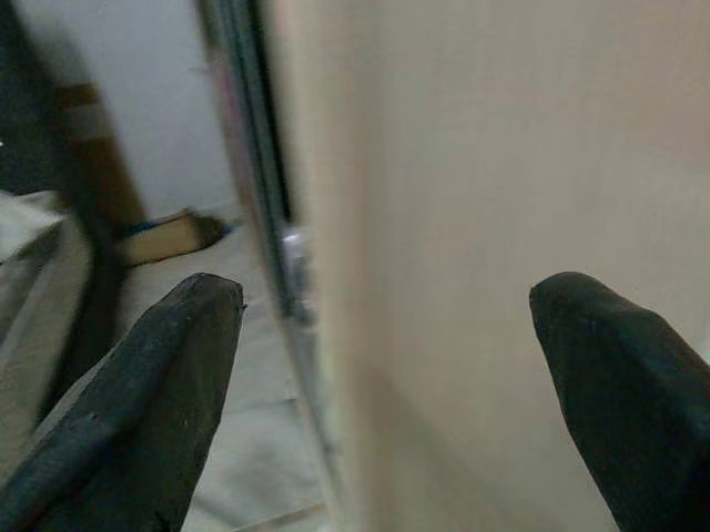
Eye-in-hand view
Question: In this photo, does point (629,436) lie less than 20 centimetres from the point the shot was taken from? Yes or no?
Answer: Yes

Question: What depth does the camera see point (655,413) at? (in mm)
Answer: 63 millimetres

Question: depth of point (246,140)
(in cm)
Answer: 97.9 centimetres

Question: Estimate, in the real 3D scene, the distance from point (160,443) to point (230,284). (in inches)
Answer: 1.5 inches

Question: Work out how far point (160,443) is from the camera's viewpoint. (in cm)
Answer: 6.4 centimetres

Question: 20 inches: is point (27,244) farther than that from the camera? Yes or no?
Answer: Yes

